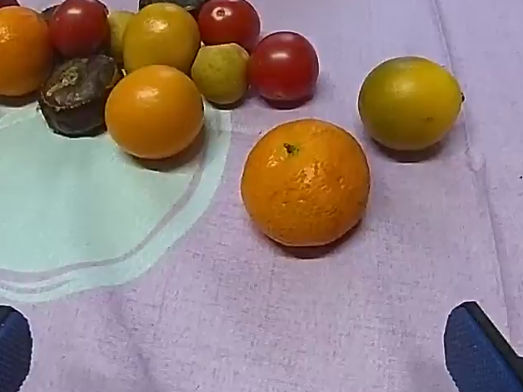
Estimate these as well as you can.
Along the image's vertical axis, the fruit at (304, 177) is displaced from the tangerine at (156, 106) in this direction: down.
Since the fruit at (304, 177) won't move, the tangerine at (156, 106) must go to the right in the image to meet it.
